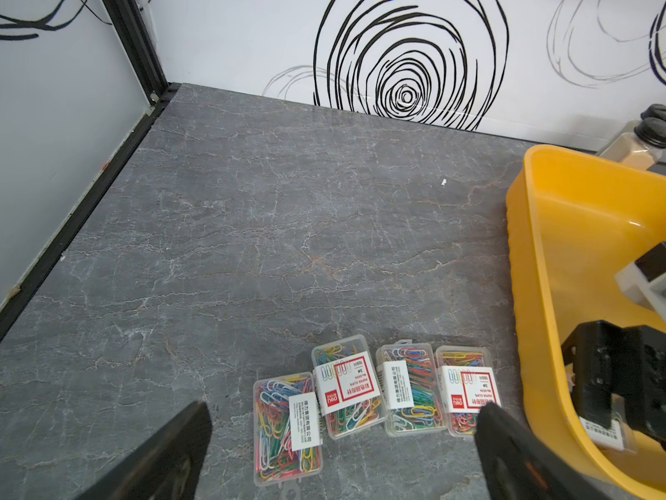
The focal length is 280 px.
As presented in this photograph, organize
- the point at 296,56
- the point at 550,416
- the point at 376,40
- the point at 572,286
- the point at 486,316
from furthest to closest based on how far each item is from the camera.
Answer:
the point at 296,56 > the point at 376,40 > the point at 572,286 > the point at 486,316 > the point at 550,416

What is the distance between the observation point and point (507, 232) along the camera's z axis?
0.372 m

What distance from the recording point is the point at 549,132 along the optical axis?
1.665 feet

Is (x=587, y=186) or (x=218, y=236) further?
(x=587, y=186)

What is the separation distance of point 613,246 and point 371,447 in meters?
0.406

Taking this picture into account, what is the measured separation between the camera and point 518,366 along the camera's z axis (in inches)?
10.99

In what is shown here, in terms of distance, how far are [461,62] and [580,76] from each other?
0.191m

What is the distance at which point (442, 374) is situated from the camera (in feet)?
0.809

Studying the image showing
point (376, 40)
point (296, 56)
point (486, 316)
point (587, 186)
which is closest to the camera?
point (486, 316)

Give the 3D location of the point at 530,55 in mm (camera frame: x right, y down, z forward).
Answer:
(309, -284, 426)

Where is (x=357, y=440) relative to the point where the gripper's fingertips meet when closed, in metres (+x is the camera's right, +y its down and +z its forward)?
(0.018, 0.101, 0.142)

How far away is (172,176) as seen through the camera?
0.372m

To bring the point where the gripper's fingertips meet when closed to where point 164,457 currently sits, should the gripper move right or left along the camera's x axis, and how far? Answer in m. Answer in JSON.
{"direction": "left", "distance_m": 0.047}

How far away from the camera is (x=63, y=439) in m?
0.224

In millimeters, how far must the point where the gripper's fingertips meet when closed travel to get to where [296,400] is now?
149

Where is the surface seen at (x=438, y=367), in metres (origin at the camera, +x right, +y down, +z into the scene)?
(0.098, 0.101, 0.253)

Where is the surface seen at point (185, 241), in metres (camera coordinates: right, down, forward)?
(-0.167, -0.009, 0.323)

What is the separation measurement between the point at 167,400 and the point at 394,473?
0.199 metres

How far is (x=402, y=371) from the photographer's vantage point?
24.3 centimetres

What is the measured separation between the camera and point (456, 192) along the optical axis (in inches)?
15.85

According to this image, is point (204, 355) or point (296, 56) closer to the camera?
point (204, 355)

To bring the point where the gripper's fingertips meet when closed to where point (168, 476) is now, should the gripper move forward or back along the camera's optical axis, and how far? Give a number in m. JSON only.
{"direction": "back", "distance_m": 0.019}

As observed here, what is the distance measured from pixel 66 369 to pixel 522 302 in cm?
43.7

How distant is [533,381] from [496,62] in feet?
1.462

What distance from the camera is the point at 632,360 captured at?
0.185 metres

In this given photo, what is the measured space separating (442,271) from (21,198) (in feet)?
1.595

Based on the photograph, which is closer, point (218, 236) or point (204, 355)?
point (204, 355)
